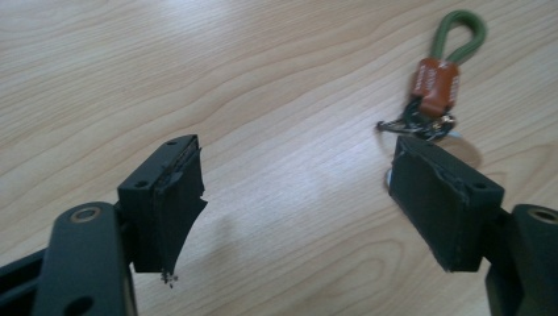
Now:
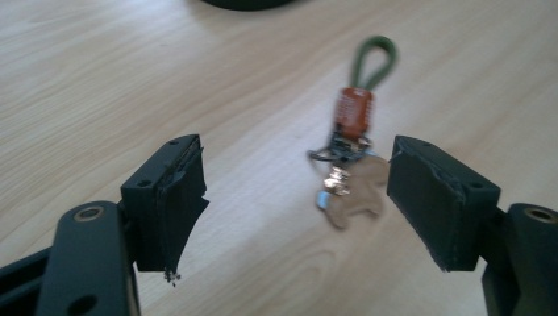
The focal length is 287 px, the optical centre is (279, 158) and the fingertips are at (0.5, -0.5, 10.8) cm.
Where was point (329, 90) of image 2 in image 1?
[408, 60]
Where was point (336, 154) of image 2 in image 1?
[411, 128]
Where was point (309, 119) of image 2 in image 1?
[382, 87]
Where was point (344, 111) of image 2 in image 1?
[425, 83]
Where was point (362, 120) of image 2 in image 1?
[446, 95]
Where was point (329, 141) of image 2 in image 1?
[404, 114]
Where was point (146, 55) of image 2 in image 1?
out of view
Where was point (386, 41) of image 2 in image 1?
[473, 18]
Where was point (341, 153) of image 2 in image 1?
[417, 128]
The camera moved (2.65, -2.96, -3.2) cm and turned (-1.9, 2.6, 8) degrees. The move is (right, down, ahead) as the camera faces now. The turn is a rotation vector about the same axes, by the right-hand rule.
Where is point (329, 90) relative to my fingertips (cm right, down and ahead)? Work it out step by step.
In image 1: (408, 60)
Lens distortion: small
Corrected for the turn = (408, 60) rotated by (1.9, -2.6, -8) degrees = (379, 35)
Disparity in y = 35 - 90 = -55 px
Pixels from centre = 35 - 158 = -123 px
Depth = (focal length * move down - pixels from centre * move ahead) / disparity = (287 * (-2.96) - (-123) * (-3.2)) / (-55) = (-849.52 - 393.6) / (-55) = -1243.12 / (-55) = 22.6 cm
Right of the camera = (x - centre x) * depth / focal length = (329 - 279) * 22.6 / 287 = 3.9 cm
Down from the camera = (y - centre y) * depth / focal length = (90 - 158) * 22.6 / 287 = -5.4 cm
From the fingertips = (right, down, depth) - fingertips = (3.9, -5.4, 22.6) - (0.5, -0.5, 10.8) = (3.4, -4.9, 11.8) cm
Between the fingers? no
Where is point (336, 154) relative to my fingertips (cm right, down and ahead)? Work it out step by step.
In image 1: (411, 128)
Lens distortion: small
Corrected for the turn = (411, 128) rotated by (1.9, -2.6, -8) degrees = (390, 102)
Disparity in x = 390 - 336 = 54 px
Pixels from centre = 390 - 279 = 111 px
Depth = (focal length * move right - pixels from centre * move ahead) / disparity = (287 * 2.65 - 111 * (-3.2)) / 54 = (760.55 - (-355.2)) / 54 = 1115.75 / 54 = 20.7 cm
Right of the camera = (x - centre x) * depth / focal length = (336 - 279) * 20.7 / 287 = 4.1 cm
Down from the camera = (y - centre y) * depth / focal length = (154 - 158) * 20.7 / 287 = -0.3 cm
From the fingertips = (right, down, depth) - fingertips = (4.1, -0.3, 20.7) - (0.5, -0.5, 10.8) = (3.6, 0.2, 9.9) cm
Between the fingers? no
